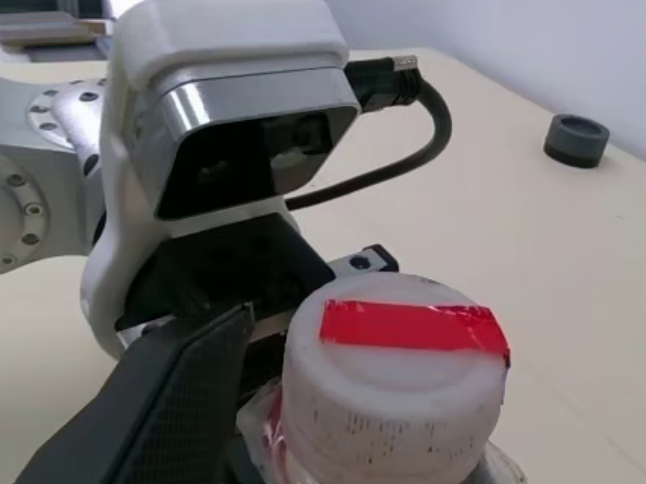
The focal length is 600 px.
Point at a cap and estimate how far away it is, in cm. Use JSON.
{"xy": [388, 424], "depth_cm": 9.9}
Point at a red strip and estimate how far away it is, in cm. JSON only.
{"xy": [388, 317], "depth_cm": 11.4}
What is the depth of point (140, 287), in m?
0.178
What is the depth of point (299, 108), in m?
0.126
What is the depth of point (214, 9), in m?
0.124
